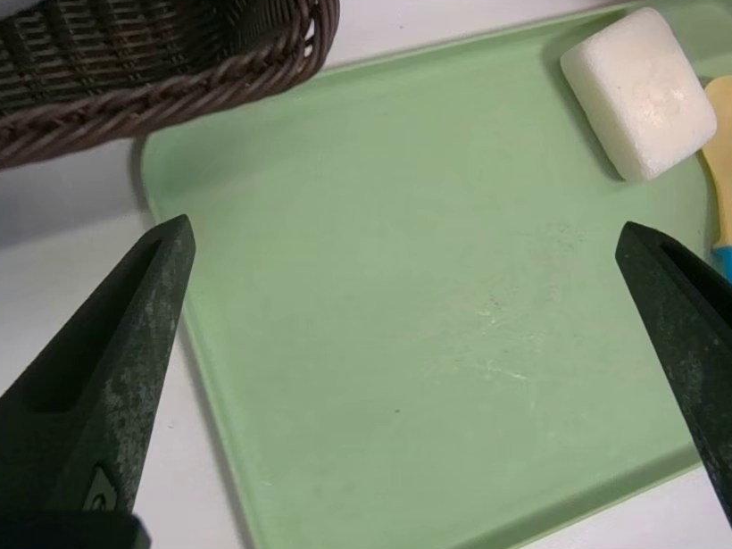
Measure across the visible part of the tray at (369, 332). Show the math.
Physical size ≈ 27.3 cm
Edges: (437, 45), (580, 520)
Size in pixels = sqrt((580 - 437)^2 + (520 - 45)^2) = 496 px
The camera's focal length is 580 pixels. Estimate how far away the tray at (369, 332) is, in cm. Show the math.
Distance = focal length * physical size / size in pixels = 580 * 27.3 / 496 = 31.9 cm
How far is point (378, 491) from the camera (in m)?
0.30
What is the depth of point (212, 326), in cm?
28.8
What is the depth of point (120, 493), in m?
0.08
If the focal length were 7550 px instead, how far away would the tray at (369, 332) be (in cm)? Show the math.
Distance = focal length * physical size / size in pixels = 7550 * 27.3 / 496 = 415.6 cm
